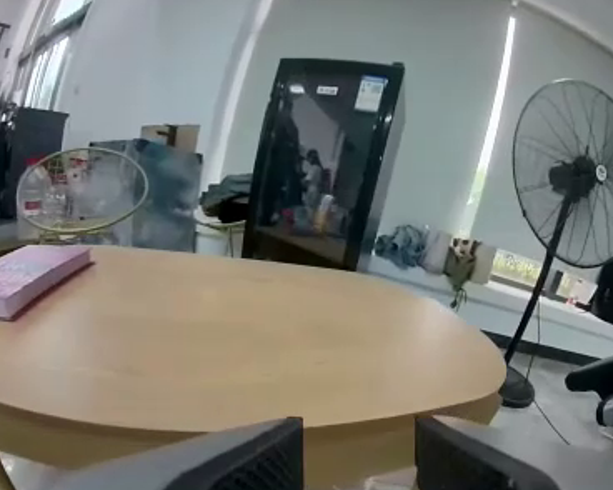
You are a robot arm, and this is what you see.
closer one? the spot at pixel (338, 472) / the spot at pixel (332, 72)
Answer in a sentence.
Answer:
That would be the spot at pixel (338, 472).
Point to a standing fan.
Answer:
(577, 180)
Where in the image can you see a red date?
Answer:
I can't answer that: there isn't a red date in the photo.
